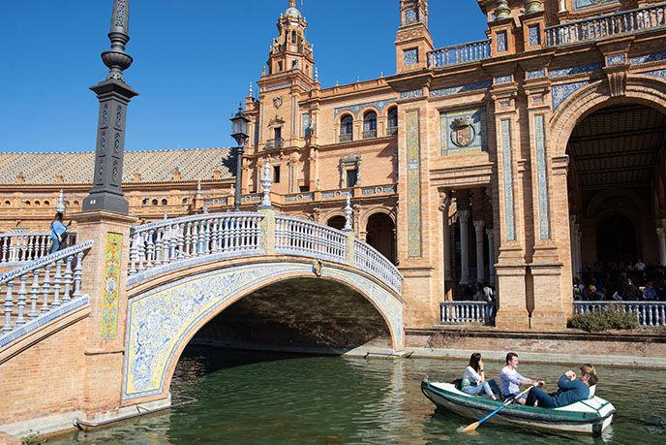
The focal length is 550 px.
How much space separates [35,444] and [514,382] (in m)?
7.09

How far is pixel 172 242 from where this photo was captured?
9.09 meters

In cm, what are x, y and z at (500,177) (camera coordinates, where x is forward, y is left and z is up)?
(1770, -538, 143)

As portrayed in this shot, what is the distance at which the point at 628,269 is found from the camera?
22.5 metres

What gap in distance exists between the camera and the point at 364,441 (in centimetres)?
818

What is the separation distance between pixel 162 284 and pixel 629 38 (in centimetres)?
1517

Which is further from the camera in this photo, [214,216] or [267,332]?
[267,332]

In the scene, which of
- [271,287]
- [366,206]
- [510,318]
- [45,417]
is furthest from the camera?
[366,206]

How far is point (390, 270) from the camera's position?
1750cm

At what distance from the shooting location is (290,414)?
984 centimetres

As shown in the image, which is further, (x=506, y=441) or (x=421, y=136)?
(x=421, y=136)

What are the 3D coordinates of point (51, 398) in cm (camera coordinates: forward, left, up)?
(715, 364, -228)

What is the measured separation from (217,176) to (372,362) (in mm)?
30245

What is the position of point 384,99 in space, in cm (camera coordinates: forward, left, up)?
(3481, -326, 775)

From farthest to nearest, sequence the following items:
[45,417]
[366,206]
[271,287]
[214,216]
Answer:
1. [366,206]
2. [271,287]
3. [214,216]
4. [45,417]

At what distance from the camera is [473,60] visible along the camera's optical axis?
1866 centimetres

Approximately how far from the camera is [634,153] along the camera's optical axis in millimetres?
24156

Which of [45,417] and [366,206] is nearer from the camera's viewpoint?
[45,417]

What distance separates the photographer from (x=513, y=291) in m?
16.9

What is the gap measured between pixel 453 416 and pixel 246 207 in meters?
24.3

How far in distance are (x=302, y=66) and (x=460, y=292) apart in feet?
68.8

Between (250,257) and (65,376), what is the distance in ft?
13.1

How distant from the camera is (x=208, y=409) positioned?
9.95 meters
